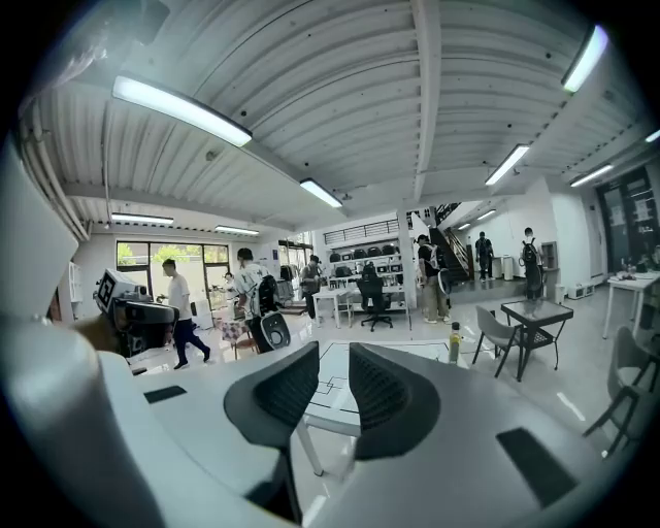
Give me the range from the camera to the shelves seen at x=376, y=253. I need it in feet.

about 13.0 ft

Not the pixel distance, the real one: how far is the spot at pixel x=373, y=228 from the shelves seen at x=376, y=253, in feet?

about 7.4 ft

How far is it from the spot at pixel x=437, y=185 over to the spot at pixel x=371, y=209, in feet?

about 6.2 ft

The spot at pixel x=317, y=245 vs the spot at pixel x=371, y=209: how much deeper into the scene is the first, in feet?

about 4.1 ft

From where this photo was taken, how far away is the spot at pixel x=341, y=232, in feet?

about 19.3 ft

